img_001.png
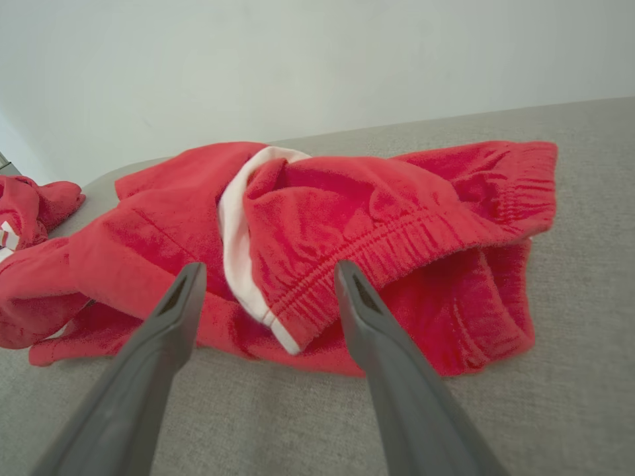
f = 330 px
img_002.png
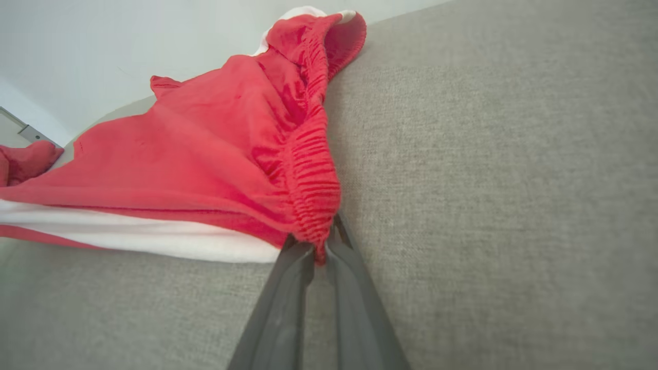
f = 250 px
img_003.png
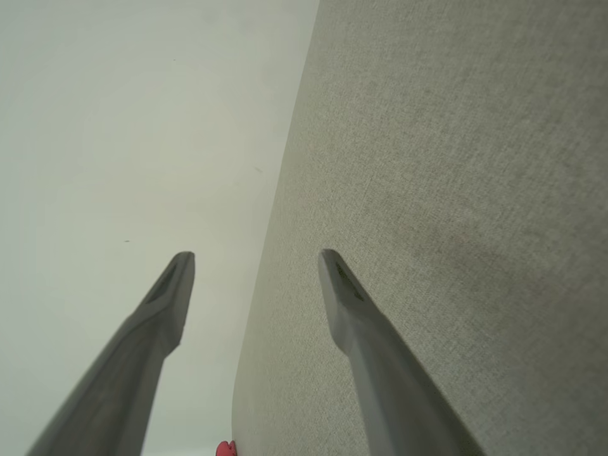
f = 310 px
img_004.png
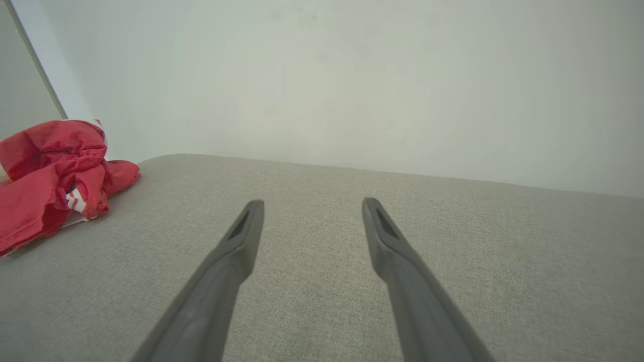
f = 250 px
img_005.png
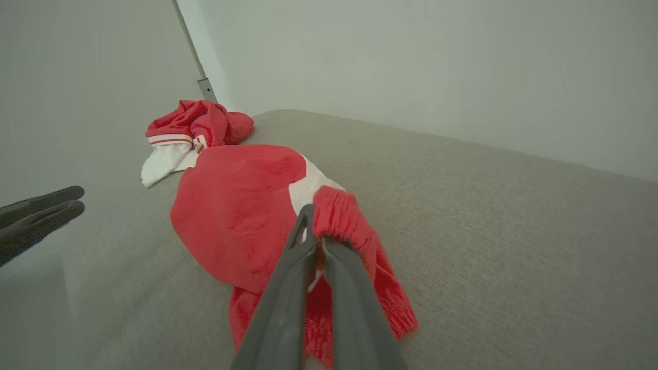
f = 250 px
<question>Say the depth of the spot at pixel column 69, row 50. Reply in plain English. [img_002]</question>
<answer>The distance from the camera to the spot at pixel column 69, row 50 is 57.3 centimetres.</answer>
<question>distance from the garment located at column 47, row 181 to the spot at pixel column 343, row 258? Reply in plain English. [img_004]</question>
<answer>The vector from the garment located at column 47, row 181 to the spot at pixel column 343, row 258 has a length of 39.0 centimetres.</answer>
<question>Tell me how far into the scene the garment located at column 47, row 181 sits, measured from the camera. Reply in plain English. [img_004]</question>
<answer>The distance from the camera to the garment located at column 47, row 181 is 30.1 centimetres.</answer>
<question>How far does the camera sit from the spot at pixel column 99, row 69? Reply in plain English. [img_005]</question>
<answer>The depth of the spot at pixel column 99, row 69 is 80.0 centimetres.</answer>
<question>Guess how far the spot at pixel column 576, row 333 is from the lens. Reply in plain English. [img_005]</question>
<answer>From the lens, the spot at pixel column 576, row 333 is about 14.1 centimetres away.</answer>
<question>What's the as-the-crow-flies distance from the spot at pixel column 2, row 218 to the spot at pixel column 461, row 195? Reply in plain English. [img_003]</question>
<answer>The segment joining the spot at pixel column 2, row 218 and the spot at pixel column 461, row 195 has a length of 77.6 centimetres.</answer>
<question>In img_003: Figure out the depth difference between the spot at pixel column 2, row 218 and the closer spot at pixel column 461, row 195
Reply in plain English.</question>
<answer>The extra depth of the spot at pixel column 2, row 218 over the spot at pixel column 461, row 195 is 39.6 centimetres.</answer>
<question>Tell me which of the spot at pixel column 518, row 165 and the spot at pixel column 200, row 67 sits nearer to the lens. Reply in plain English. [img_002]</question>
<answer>Of the spot at pixel column 518, row 165 and the spot at pixel column 200, row 67, nearest the camera position is the spot at pixel column 518, row 165.</answer>
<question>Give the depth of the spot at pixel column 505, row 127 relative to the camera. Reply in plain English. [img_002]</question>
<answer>In camera coordinates, the spot at pixel column 505, row 127 has a depth of 10.9 centimetres.</answer>
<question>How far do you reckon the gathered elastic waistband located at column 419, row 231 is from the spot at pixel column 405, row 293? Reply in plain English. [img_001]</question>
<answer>The gathered elastic waistband located at column 419, row 231 and the spot at pixel column 405, row 293 sit about 2.8 centimetres from each other.</answer>
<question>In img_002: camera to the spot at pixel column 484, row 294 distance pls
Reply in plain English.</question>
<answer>Looking through the camera, the spot at pixel column 484, row 294 is about 7.8 centimetres away.</answer>
